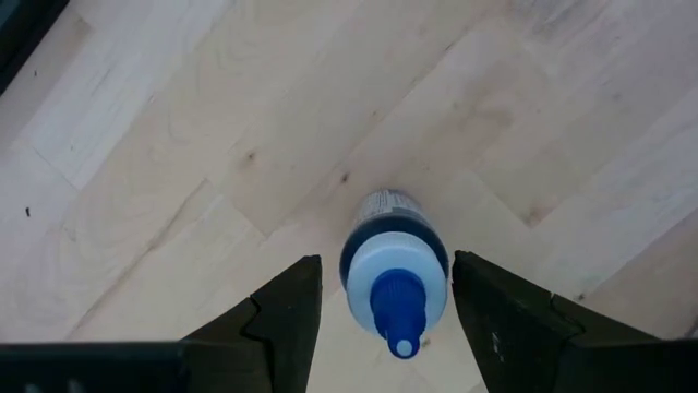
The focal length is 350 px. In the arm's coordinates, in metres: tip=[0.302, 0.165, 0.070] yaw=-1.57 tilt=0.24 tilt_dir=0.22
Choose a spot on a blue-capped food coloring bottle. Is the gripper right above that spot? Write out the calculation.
Blue-capped food coloring bottle: at (394, 278)
Spot straight below the gripper: (384, 261)
Offset right in the image ~ 0.002 m
Offset up in the image ~ 0.001 m
Image right, in the arm's axes = (cos(yaw), sin(yaw)) = (cos(-1.57), sin(-1.57)) = (0.001, -1.000)
Image up, in the arm's axes = (-sin(yaw), cos(yaw)) = (1.000, 0.001)
Move = offset right * image right + offset up * image up = 0.002 * (0.001, -1.000) + 0.001 * (1.000, 0.001) = (0.001, -0.002) m
Target = tip + move = (0.302, 0.165) + (0.001, -0.002) = (0.303, 0.163) m
Distance to move = sqrt(0.001**2 + (-0.002)**2) = 0.002 m
Lined up (within 0.02 m)? 0.002 < 0.02, so yes
